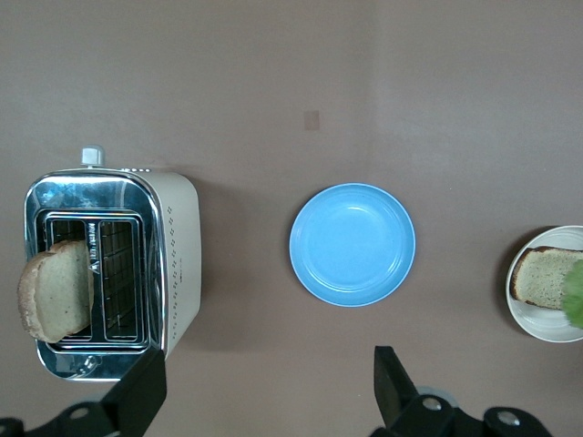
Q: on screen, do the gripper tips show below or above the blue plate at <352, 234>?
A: Below.
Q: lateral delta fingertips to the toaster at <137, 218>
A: Left: 16.2 centimeters.
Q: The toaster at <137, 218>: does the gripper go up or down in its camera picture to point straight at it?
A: Up.
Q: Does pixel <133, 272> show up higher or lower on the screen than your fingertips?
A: Higher.
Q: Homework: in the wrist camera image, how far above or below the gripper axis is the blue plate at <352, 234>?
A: Up: 0.8 centimeters.
